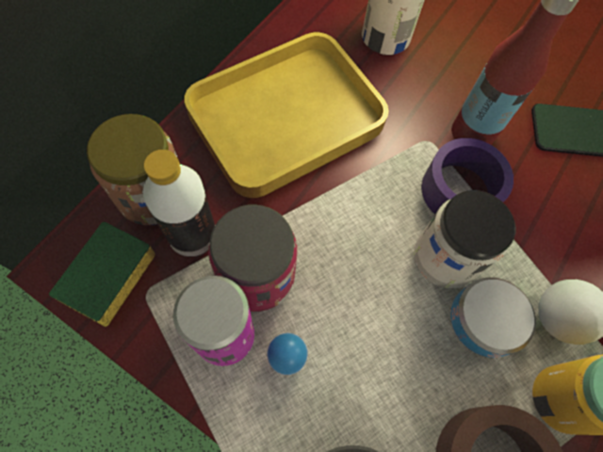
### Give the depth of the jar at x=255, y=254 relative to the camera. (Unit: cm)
45.2 centimetres.

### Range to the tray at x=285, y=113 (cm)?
64.5 centimetres.

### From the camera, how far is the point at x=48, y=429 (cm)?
128.7 centimetres.

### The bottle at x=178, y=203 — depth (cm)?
45.0 centimetres.

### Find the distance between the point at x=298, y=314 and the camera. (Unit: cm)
53.9 centimetres.

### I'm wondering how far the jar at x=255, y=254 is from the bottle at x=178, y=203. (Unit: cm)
8.8 centimetres.

